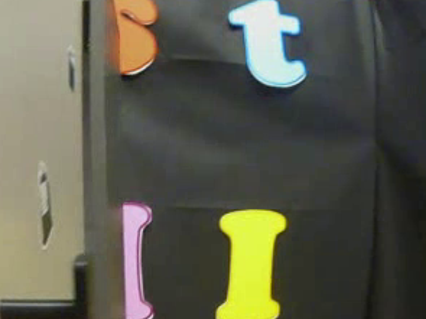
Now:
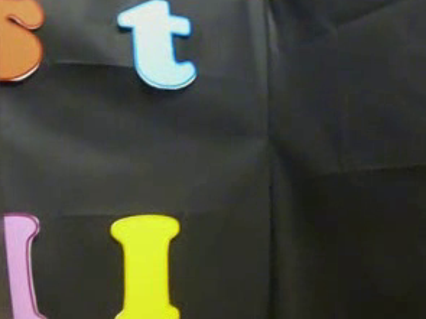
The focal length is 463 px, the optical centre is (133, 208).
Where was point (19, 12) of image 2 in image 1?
[133, 7]
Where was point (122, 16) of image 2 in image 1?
[232, 14]
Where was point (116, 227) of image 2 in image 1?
[225, 220]
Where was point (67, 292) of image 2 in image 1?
[174, 281]
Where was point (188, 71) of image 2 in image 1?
[298, 70]
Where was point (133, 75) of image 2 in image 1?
[245, 72]
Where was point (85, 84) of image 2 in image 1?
[199, 80]
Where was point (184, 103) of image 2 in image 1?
[293, 101]
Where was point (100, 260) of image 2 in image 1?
[208, 252]
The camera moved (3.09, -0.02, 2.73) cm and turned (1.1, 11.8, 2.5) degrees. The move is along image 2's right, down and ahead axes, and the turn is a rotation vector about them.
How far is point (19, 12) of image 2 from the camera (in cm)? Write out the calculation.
In image 1: (133, 7)
Lens distortion: too large to triangulate
Depth by eye ~ 86.4 cm
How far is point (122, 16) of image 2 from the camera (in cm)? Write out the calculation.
In image 1: (232, 14)
Lens distortion: too large to triangulate
Depth by eye ~ 93.8 cm
